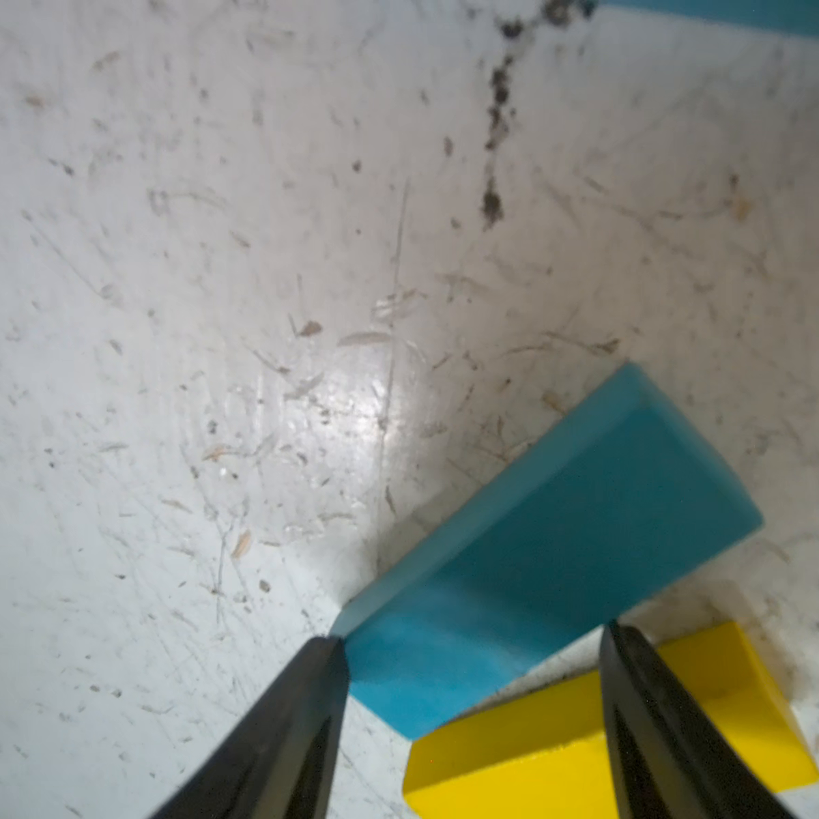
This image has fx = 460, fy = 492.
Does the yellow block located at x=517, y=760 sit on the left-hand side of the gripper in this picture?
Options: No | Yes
No
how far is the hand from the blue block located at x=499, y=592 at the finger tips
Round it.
2 cm.
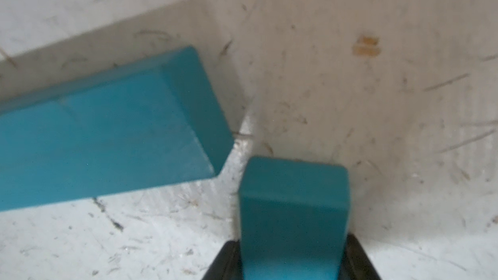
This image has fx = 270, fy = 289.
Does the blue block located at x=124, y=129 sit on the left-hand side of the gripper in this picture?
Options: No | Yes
Yes
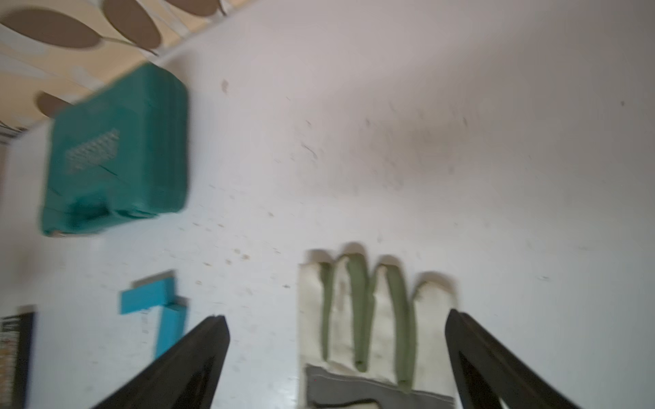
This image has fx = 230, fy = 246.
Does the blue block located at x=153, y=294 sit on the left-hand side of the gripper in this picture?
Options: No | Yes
Yes
